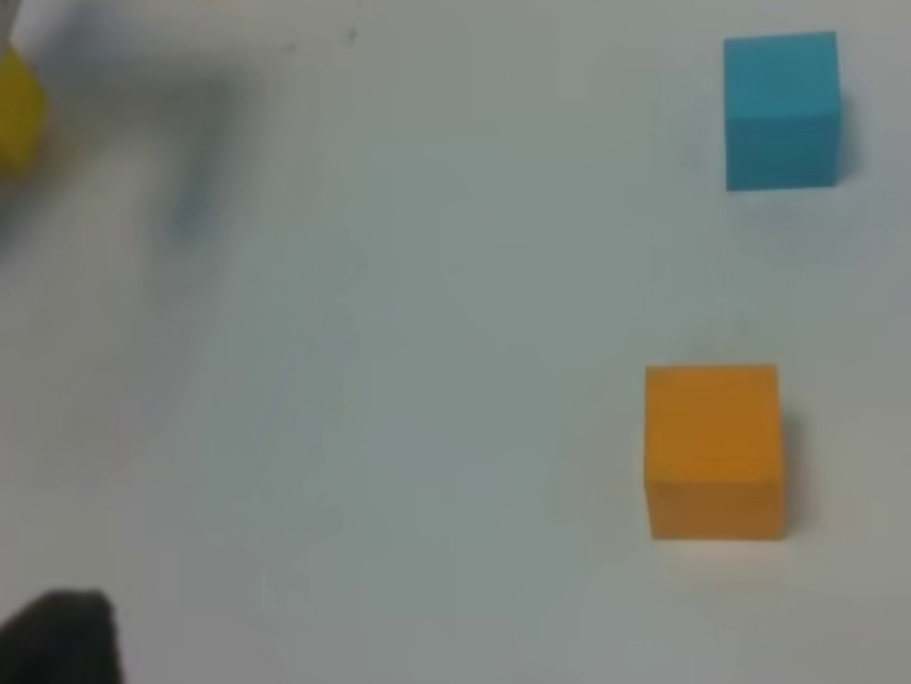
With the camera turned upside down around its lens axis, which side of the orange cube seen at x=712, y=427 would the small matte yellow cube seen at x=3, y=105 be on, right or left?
right

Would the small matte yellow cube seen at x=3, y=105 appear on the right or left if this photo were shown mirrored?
right

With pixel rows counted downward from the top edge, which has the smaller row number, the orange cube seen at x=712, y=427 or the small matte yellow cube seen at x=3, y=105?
the small matte yellow cube

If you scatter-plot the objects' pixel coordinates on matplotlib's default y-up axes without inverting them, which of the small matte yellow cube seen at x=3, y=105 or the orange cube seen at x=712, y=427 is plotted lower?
the small matte yellow cube

